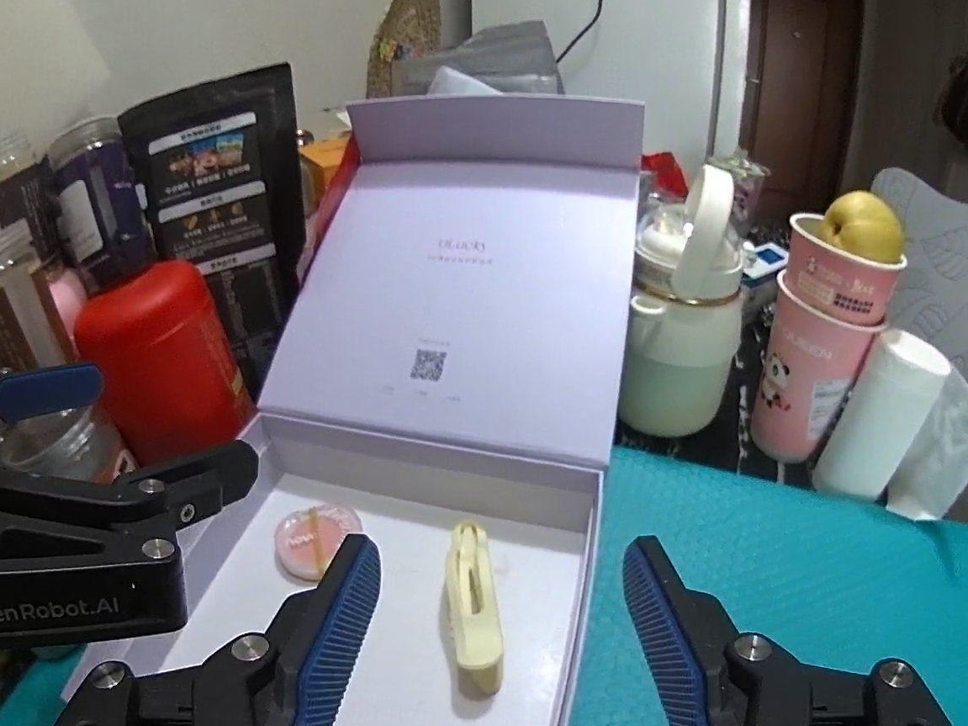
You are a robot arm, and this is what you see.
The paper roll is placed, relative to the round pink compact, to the right in this shot.
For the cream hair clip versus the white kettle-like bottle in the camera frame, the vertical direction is down.
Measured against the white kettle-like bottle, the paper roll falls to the right in the image.
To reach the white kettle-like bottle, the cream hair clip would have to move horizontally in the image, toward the right.
